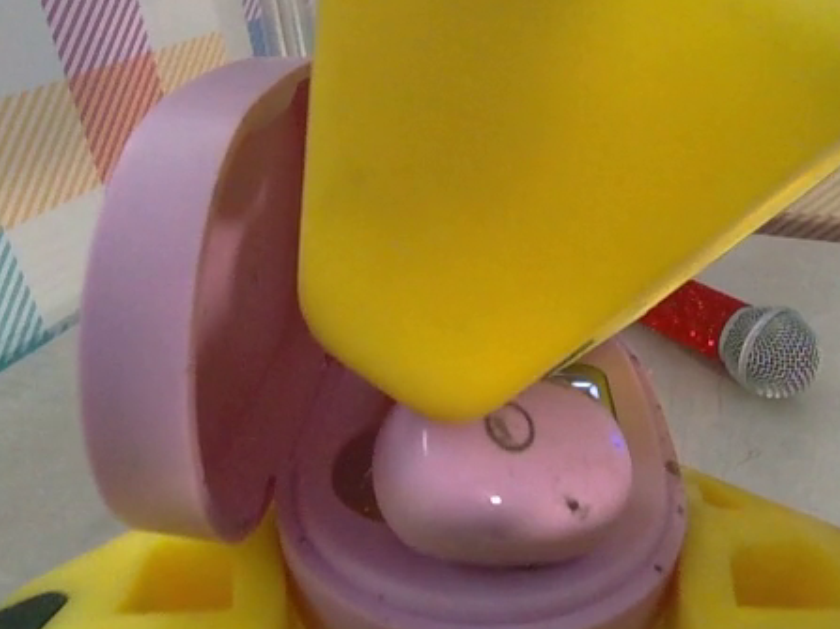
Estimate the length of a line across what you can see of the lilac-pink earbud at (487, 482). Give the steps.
Actual size ~ 2.1 cm
Opposite edges: (375, 502), (631, 457)
Size in the image = sqrt((631 - 375)**2 + (502 - 457)**2) = 260 px
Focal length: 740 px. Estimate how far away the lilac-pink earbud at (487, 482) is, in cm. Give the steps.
Depth = focal length * actual size / size in the image = 740 * 2.1 / 260 = 6.0 cm
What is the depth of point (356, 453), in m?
0.070
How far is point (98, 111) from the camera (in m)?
0.587
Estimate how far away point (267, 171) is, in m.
0.063
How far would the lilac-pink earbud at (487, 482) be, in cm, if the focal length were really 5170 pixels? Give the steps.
Depth = focal length * actual size / size in the image = 5170 * 2.1 / 260 = 41.8 cm
